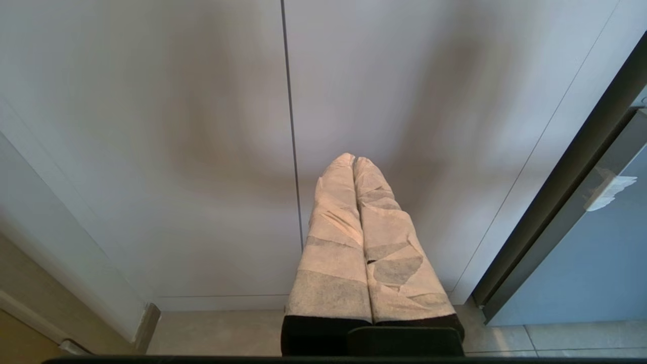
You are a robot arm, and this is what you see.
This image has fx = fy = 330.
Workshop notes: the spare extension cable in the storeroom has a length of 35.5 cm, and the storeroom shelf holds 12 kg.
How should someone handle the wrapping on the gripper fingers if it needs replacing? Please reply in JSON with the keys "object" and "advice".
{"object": "tape-wrapped gripper fingers", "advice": "Make sure the gripper can't move, peel the old tape off slowly, then wrap fresh tape smoothly without loose edges."}
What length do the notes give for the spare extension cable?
The notes give the spare extension cable's length as 35.5 cm.
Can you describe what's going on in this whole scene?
Two gripper fingers wrapped in creased, cream-coloured tape are held together and point towards smooth, pale panels with a dark seam between them. The floor below is tiled, and a grey panel with a torn whitish patch stands on the right. Soft shadows fall across the pale surface.
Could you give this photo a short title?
Taped gripper facing pale panels
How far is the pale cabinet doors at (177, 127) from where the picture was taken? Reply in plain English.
Maybe 548 millimeters.
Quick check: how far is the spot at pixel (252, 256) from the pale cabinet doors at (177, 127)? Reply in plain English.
Around 407 millimeters, point to point.
